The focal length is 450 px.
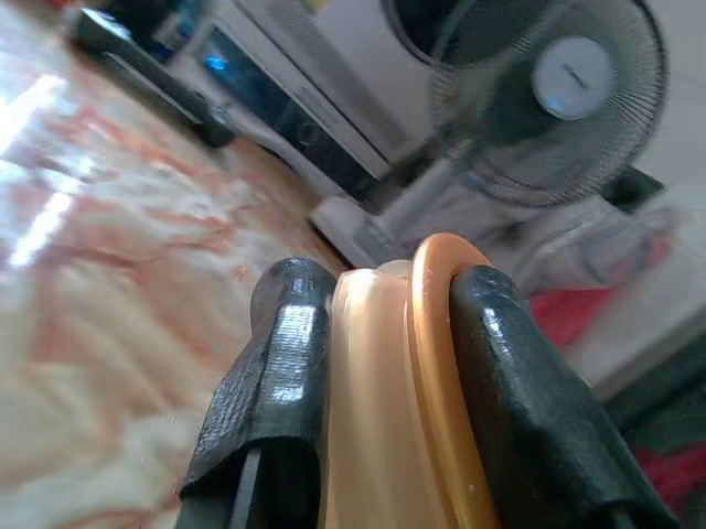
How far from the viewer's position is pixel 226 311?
33.1cm

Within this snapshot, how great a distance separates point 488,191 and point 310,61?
0.481m

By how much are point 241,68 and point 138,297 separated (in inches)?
29.21

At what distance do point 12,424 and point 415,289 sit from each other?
16.8 cm

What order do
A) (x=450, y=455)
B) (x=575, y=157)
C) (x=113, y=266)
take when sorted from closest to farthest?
1. (x=450, y=455)
2. (x=113, y=266)
3. (x=575, y=157)

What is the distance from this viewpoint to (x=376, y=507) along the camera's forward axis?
0.065 metres

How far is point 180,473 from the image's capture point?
200 millimetres

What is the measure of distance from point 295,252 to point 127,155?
21.9cm

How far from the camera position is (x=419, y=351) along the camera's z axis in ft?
0.244

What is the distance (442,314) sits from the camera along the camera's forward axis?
0.274ft

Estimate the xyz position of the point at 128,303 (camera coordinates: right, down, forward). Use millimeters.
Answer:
(-133, 23, 254)

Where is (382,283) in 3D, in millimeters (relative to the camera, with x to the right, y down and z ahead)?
(5, 4, 89)

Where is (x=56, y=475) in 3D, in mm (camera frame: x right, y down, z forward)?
(-110, 77, 160)

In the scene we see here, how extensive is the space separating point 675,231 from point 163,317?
92.8 cm

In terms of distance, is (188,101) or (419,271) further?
(188,101)

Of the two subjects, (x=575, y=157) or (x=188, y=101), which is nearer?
(x=188, y=101)

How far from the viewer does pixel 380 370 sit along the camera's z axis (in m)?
0.075

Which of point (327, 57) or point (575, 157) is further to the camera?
point (327, 57)

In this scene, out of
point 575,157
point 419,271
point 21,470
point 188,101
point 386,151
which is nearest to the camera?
point 419,271

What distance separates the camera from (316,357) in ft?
0.223

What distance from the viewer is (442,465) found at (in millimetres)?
64

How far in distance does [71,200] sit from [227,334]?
0.435 ft

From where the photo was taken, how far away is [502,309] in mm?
76
